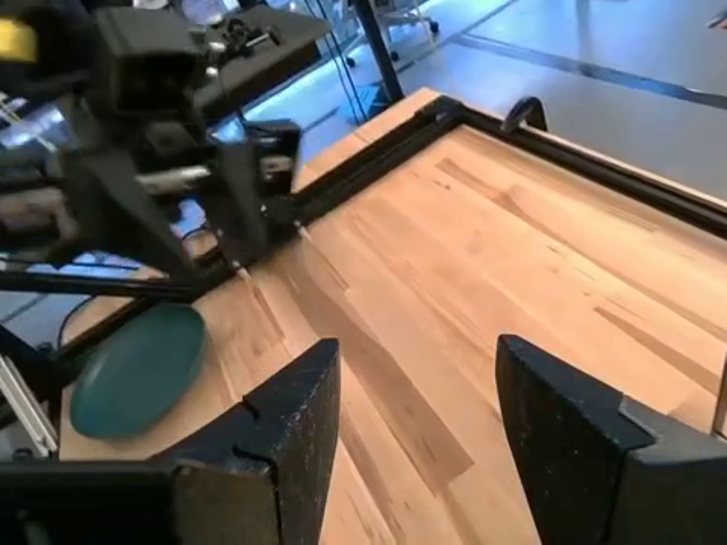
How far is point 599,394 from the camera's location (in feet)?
0.246

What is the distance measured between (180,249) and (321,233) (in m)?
0.495

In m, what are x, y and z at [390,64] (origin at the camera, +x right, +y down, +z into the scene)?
(0.153, -1.195, 2.820)

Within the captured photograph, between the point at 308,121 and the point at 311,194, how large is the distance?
256.7cm

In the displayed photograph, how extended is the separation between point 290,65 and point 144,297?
20.94 inches

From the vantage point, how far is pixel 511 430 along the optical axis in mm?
96

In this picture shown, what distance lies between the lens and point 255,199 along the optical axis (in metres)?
0.283

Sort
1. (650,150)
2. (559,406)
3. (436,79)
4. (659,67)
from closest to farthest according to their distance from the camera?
(559,406) < (650,150) < (659,67) < (436,79)

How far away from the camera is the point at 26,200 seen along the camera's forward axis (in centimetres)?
24.2

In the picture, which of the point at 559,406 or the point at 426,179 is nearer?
the point at 559,406

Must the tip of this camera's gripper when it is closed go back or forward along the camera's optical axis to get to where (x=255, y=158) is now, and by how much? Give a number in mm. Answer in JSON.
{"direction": "forward", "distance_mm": 189}

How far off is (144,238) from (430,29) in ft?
11.982

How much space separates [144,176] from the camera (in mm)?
275

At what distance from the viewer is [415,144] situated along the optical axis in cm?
78.8

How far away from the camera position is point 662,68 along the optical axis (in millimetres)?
2192

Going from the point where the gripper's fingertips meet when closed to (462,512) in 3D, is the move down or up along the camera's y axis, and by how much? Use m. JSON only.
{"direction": "down", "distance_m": 0.172}

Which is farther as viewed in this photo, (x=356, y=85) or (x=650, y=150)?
(x=356, y=85)

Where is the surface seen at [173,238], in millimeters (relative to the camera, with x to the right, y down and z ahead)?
(-93, -17, 244)

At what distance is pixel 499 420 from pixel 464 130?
19.72 inches

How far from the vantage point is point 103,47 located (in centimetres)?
25.1

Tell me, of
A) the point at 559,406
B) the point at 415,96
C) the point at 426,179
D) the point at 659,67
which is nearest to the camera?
the point at 559,406

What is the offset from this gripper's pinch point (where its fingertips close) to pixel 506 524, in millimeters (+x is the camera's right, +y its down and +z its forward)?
(96, 172, 260)

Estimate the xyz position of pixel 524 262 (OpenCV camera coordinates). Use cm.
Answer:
(17.8, -1.1, 54.1)

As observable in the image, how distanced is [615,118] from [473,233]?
185.1 centimetres

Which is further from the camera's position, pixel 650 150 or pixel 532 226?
pixel 650 150

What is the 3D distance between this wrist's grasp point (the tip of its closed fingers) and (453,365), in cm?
39.2

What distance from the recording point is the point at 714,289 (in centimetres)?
43.3
